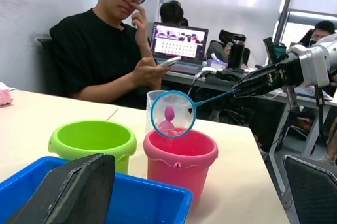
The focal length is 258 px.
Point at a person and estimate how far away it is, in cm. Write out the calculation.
Pixel: (108, 51)
Edge pixels: (55, 61), (149, 44)
Apparent span = √((149 − 55)² + (61 − 44)²) = 96 px
True span ≈ 37.7 cm
Depth = focal length × true span / apparent span = 258 × 37.7 / 96 = 101.3 cm
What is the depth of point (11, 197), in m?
0.280
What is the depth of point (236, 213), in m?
0.415
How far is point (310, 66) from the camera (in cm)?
37.5
